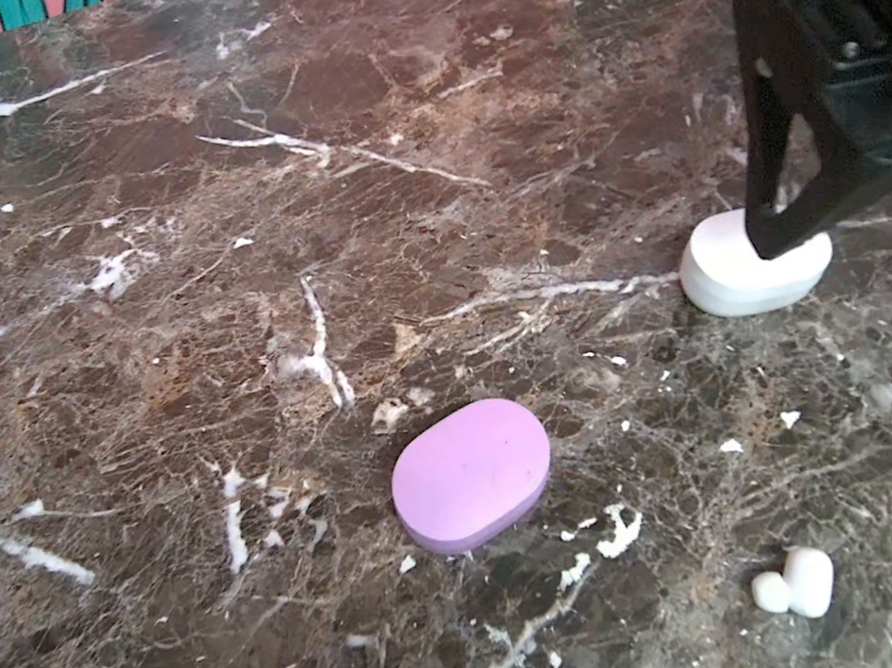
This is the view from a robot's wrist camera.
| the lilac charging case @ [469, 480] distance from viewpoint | 206 millimetres |
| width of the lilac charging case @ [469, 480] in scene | 59 millimetres |
